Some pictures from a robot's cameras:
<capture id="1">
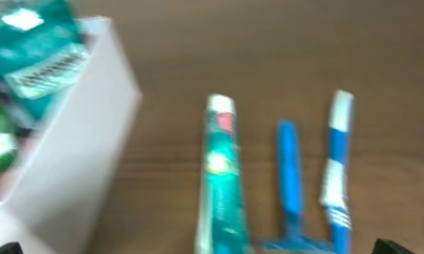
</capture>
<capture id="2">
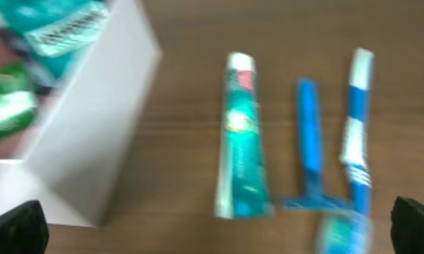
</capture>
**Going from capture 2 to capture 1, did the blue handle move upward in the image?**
no

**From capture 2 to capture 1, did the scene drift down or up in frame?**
down

